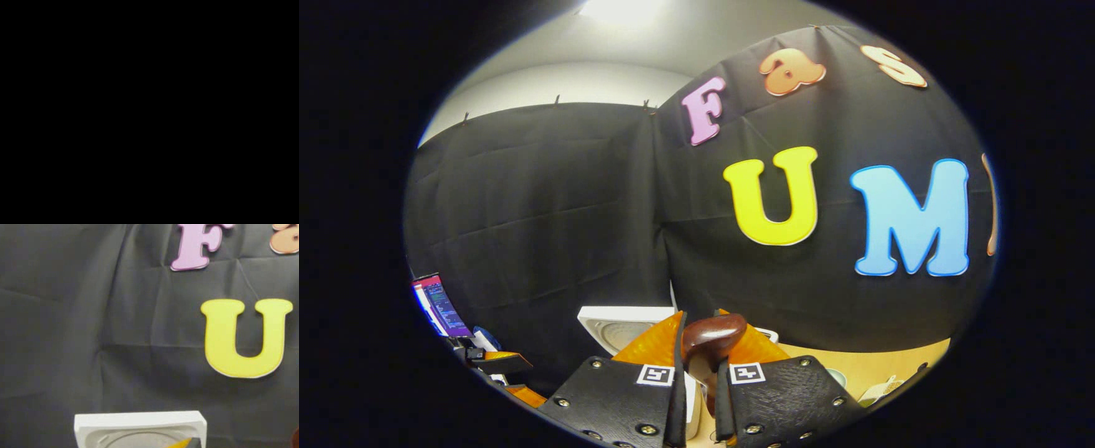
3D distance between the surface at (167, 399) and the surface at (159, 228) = 0.985 m
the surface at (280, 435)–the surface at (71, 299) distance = 1.051 m
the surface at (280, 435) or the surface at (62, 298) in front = the surface at (280, 435)
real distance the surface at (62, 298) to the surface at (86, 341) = 0.243 m
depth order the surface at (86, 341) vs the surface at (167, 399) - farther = the surface at (86, 341)
